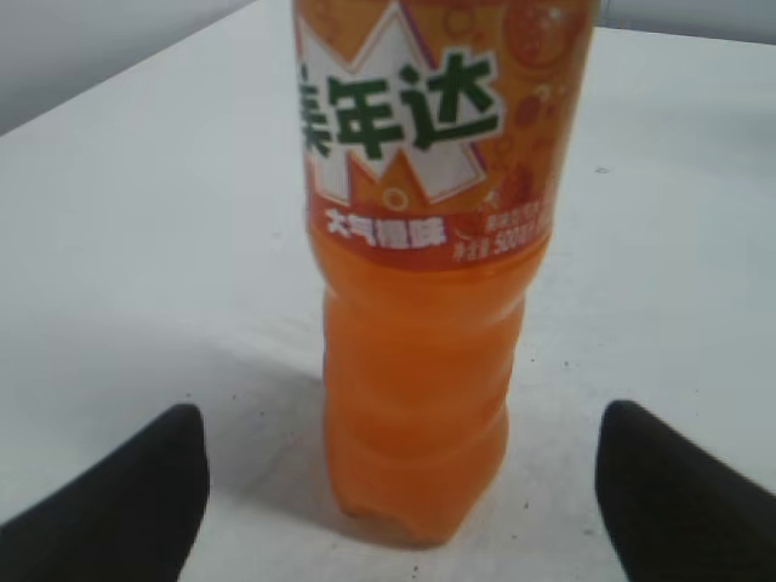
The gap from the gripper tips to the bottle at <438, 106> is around 6.6 cm.
